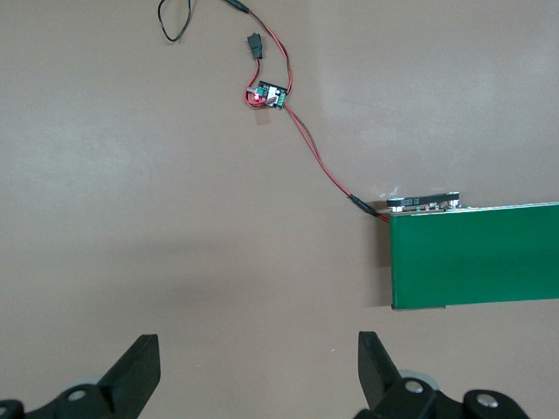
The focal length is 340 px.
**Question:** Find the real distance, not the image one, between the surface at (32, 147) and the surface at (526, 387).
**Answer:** around 39.0in

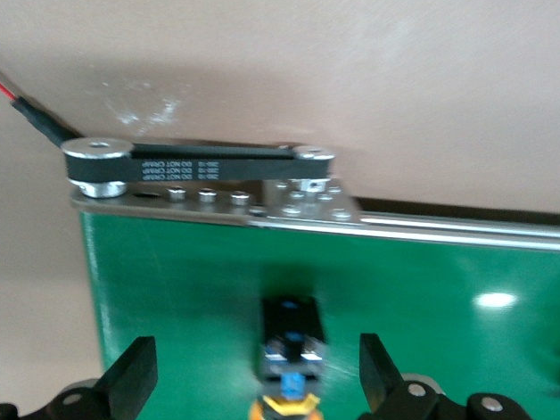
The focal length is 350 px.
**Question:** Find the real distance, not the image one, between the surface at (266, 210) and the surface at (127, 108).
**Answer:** around 4.2in

